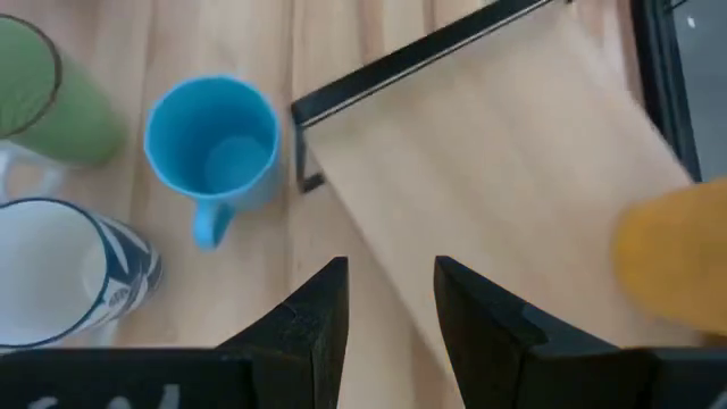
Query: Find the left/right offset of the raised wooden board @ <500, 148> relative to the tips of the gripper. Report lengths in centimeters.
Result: Right: 7.1 centimeters
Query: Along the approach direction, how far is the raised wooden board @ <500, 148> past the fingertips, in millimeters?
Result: ~118 millimeters
